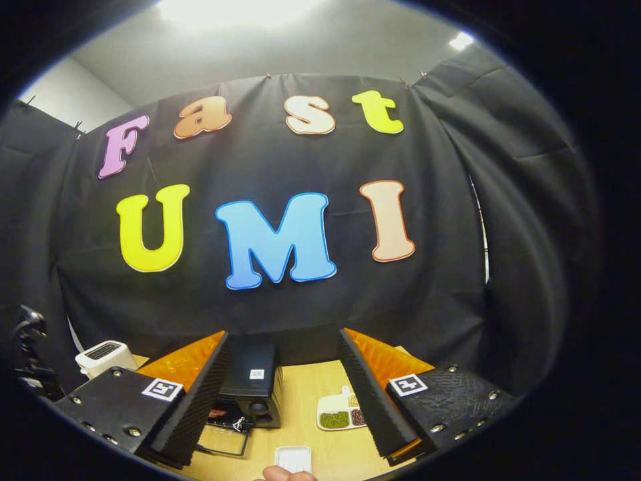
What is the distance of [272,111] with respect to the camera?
0.65 meters

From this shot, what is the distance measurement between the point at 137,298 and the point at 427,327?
3.524 ft

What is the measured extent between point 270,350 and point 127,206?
0.73m

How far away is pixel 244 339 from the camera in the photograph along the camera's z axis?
0.60m

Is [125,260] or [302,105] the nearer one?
[125,260]

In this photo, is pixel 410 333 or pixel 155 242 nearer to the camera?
pixel 155 242

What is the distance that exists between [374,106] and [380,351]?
97.1 centimetres

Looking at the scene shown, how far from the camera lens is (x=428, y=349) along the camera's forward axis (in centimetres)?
67.2

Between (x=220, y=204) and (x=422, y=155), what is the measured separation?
0.79 m

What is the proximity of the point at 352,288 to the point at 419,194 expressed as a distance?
451 mm

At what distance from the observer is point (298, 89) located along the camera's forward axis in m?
0.69

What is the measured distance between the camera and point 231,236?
1.998 feet

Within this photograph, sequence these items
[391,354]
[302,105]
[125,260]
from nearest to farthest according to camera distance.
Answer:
[391,354] → [125,260] → [302,105]

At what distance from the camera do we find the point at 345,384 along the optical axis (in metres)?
0.50

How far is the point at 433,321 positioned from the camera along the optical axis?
68.8 centimetres

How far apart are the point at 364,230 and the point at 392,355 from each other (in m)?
0.60

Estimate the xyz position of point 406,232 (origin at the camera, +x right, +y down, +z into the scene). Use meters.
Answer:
(0.303, -0.033, 0.704)

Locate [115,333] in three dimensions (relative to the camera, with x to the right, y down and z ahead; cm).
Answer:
(-77.6, 42.6, 46.2)

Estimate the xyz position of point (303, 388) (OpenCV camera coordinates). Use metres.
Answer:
(-0.023, 0.495, 0.494)

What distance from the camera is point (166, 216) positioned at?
0.56 meters

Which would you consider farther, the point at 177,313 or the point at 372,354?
the point at 177,313

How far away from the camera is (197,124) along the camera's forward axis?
23.30 inches

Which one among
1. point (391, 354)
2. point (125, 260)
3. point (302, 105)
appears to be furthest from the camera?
point (302, 105)
